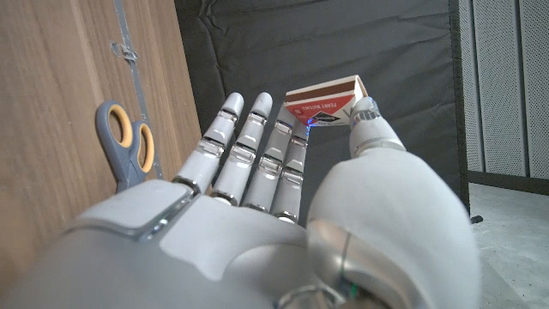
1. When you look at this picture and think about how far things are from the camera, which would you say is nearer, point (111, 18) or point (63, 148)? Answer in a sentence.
Between point (63, 148) and point (111, 18), the nearer to the camera turns out to be point (63, 148).
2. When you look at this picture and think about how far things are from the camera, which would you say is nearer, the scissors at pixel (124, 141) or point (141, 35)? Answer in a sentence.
Between point (141, 35) and the scissors at pixel (124, 141), the nearer to the camera turns out to be the scissors at pixel (124, 141).
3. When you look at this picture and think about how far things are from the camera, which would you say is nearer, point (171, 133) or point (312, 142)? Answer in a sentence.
Between point (312, 142) and point (171, 133), the nearer to the camera turns out to be point (171, 133).
